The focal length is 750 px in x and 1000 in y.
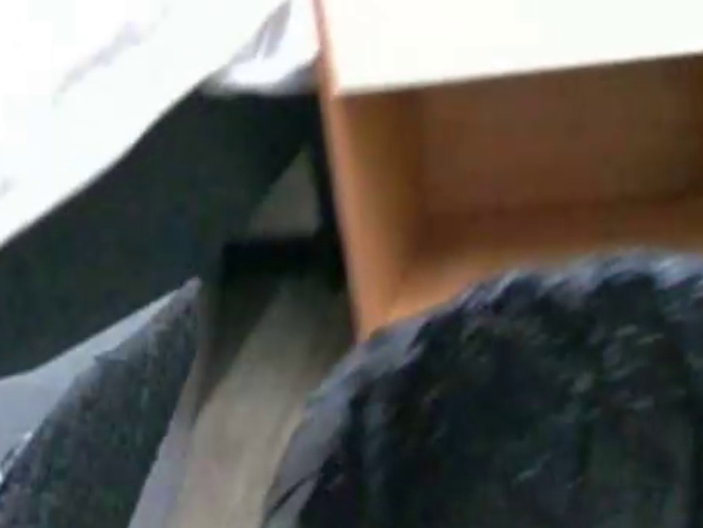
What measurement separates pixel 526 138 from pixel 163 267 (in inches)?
21.22

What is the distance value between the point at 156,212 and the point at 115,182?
0.062 metres

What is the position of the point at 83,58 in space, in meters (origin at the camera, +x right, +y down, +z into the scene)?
(-0.141, -0.083, 0.438)

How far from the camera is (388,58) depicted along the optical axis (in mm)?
684

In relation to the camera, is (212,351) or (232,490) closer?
(232,490)

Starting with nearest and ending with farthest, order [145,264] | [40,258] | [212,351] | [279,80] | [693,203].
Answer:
[40,258]
[145,264]
[279,80]
[693,203]
[212,351]

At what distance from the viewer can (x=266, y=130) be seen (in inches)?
32.11

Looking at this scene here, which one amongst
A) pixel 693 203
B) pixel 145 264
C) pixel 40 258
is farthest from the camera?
pixel 693 203

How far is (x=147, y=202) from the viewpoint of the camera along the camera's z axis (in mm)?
595

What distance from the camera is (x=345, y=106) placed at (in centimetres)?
72.8

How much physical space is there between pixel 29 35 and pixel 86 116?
6.2cm

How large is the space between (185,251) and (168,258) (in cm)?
2.6

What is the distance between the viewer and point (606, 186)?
969mm

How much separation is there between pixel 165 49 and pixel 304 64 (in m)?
0.251

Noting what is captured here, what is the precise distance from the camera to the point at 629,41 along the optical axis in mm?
618

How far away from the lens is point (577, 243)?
2.916 feet

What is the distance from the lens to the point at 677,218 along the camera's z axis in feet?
2.860

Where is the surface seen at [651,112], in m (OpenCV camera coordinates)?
(0.389, -0.149, 0.922)

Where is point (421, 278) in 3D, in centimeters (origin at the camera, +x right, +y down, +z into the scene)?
(8.7, 1.3, 90.0)

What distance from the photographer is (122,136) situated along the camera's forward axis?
483 millimetres

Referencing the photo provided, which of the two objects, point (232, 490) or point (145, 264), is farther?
point (232, 490)

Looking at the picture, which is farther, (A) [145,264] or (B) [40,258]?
(A) [145,264]

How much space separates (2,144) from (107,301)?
0.576 feet
